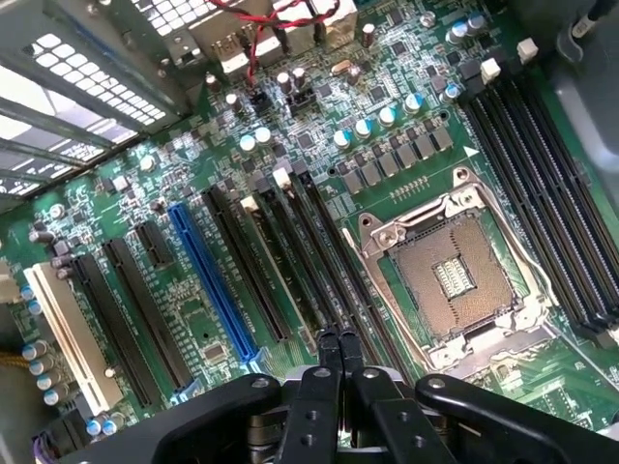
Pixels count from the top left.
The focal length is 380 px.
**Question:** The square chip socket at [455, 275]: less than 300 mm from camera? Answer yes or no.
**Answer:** yes

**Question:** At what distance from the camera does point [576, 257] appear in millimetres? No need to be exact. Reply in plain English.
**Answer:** The distance from the camera to point [576, 257] is 198 mm.

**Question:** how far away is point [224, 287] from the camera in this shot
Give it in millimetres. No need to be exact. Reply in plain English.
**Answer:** From the lens, point [224, 287] is about 205 mm away.

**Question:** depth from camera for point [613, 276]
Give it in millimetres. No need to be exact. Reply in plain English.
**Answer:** From where the picture was taken, point [613, 276] is about 196 mm away.

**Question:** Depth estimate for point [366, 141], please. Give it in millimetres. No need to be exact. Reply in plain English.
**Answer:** Point [366, 141] has a depth from the camera of 203 mm.

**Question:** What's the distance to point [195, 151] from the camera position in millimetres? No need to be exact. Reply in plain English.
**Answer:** The z-distance from the camera to point [195, 151] is 208 mm.

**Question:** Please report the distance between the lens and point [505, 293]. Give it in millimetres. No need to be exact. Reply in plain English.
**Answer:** The depth at point [505, 293] is 199 mm.

